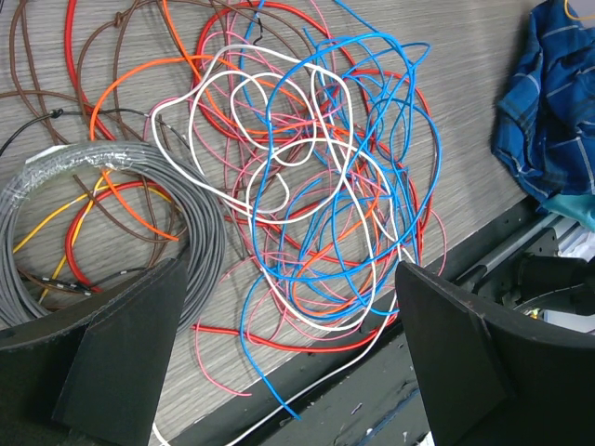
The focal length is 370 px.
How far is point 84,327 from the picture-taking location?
7.9cm

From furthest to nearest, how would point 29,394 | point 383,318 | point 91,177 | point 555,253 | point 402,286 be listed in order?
point 555,253, point 383,318, point 91,177, point 402,286, point 29,394

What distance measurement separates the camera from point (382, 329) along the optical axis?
329mm

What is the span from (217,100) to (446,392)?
21.3cm

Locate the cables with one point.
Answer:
(307, 186)

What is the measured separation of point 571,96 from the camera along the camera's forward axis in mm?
420

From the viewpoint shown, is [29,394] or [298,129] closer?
[29,394]

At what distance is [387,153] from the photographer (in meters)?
0.325

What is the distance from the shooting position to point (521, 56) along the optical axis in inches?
18.24

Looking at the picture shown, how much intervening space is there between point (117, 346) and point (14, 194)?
0.402ft

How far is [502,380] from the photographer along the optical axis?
7.4cm

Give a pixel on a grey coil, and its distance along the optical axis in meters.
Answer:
(112, 186), 0.199 meters

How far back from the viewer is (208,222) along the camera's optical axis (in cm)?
21.9

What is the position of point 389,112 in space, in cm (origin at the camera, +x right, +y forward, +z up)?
(8.2, 32.8, 10.1)

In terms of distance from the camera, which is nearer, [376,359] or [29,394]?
[29,394]

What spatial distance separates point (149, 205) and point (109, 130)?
0.156 feet

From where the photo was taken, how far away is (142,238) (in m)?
0.205

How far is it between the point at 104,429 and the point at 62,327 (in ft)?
0.094

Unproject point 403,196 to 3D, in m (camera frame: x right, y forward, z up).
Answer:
(0.096, 0.332, 0.026)
